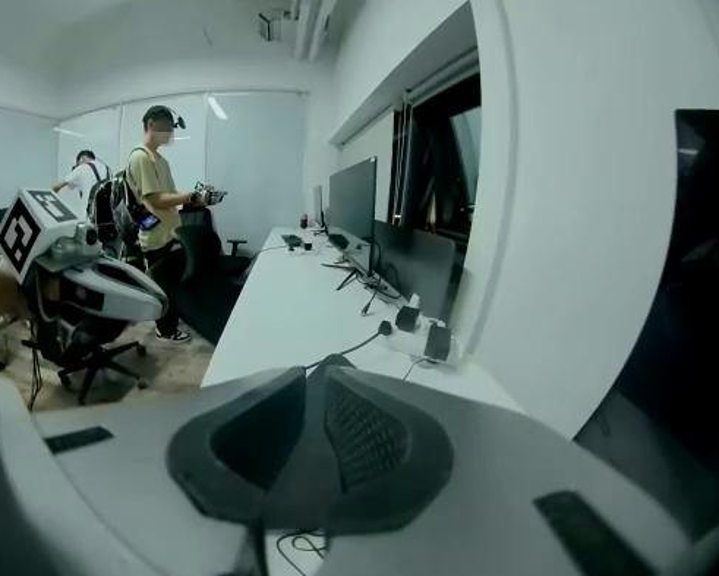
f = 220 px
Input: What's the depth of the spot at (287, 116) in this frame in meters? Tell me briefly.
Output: The estimated depth of the spot at (287, 116) from the camera is 1.98 m.
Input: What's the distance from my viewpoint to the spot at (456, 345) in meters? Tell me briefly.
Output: Along the camera's viewing axis, the spot at (456, 345) is 0.53 m out.
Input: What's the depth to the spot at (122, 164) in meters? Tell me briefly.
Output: The depth of the spot at (122, 164) is 1.43 m.
